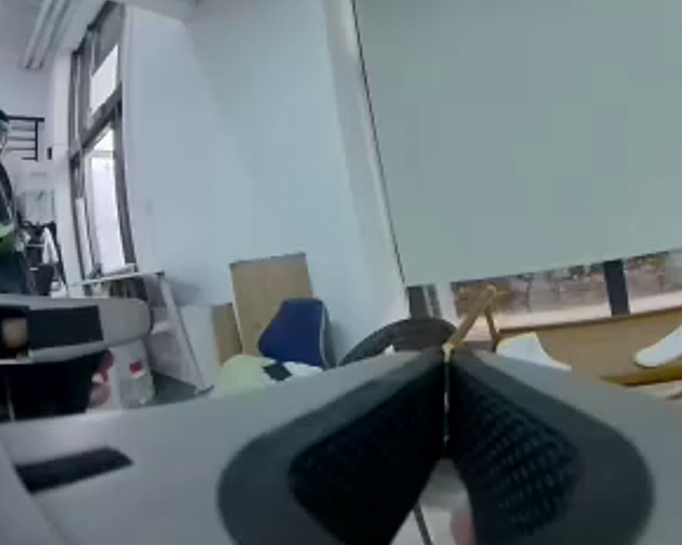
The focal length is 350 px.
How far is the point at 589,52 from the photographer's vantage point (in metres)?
0.893

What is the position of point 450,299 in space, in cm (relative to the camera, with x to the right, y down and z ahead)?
(57.8, 16.1, 188.7)

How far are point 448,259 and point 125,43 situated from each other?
355.1cm

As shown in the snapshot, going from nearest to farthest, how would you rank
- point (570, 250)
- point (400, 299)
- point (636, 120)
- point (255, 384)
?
point (636, 120) < point (570, 250) < point (255, 384) < point (400, 299)

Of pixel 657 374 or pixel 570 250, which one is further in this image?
pixel 570 250

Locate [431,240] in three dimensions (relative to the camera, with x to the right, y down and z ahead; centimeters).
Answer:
(38.7, -13.0, 151.0)

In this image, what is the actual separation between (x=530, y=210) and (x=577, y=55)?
2.081 ft

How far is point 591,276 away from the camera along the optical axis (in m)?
1.331

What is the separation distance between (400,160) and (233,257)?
1.141m

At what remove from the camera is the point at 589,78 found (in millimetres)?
924

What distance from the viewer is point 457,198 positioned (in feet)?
4.534

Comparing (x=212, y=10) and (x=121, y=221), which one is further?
(x=121, y=221)

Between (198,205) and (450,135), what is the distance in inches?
65.32

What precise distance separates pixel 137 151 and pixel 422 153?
8.357 ft

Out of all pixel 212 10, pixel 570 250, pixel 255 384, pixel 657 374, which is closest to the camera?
pixel 657 374

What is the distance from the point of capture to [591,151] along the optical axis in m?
0.997

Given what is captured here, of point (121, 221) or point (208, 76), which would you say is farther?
point (121, 221)

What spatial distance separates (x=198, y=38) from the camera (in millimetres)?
2052

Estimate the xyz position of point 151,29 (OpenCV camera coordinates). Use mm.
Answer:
(-1724, -1877, 2517)

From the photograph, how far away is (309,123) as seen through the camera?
1545mm

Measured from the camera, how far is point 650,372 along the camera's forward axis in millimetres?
567

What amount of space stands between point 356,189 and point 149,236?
2128 mm

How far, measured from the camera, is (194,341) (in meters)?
2.326
